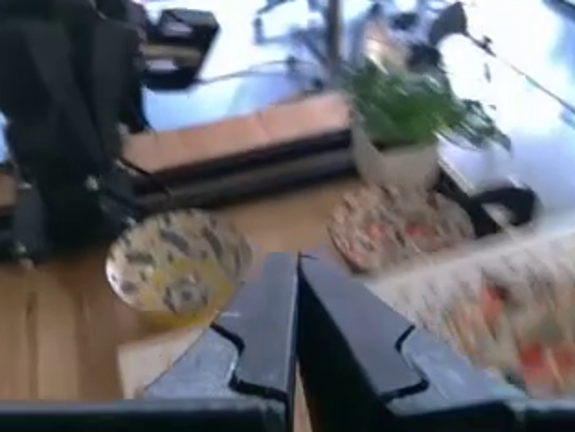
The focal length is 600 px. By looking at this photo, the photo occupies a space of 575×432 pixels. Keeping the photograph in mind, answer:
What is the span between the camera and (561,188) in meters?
2.018

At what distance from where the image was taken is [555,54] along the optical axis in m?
2.749

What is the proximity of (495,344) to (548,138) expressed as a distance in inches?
86.19

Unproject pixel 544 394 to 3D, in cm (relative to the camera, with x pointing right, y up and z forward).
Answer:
(10.2, -7.1, 25.3)

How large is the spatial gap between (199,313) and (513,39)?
2801 millimetres

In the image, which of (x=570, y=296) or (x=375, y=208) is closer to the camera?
(x=570, y=296)

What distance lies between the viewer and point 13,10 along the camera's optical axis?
273 millimetres

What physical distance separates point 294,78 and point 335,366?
2.680 meters

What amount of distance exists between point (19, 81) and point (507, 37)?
2.990m

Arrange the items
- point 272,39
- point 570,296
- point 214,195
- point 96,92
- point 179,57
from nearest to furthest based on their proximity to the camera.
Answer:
point 570,296 < point 96,92 < point 179,57 < point 214,195 < point 272,39

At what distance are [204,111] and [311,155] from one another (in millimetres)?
1885

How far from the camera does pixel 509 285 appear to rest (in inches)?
9.95

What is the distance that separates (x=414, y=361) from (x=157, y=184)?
60.1cm

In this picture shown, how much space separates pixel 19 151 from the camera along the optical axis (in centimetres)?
51.0

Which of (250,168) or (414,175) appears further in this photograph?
(250,168)

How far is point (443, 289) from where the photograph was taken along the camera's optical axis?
0.331 metres

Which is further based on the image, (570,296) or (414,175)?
(414,175)

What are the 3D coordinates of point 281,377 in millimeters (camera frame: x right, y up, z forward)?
(-1, -17, 64)

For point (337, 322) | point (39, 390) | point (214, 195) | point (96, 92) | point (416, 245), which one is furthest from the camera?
point (214, 195)

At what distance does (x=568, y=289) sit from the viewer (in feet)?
0.826

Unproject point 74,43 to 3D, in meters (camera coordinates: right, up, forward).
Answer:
(-0.107, 0.086, 0.285)

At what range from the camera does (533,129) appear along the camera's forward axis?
2.284 meters

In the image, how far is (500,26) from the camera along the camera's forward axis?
2.995 meters
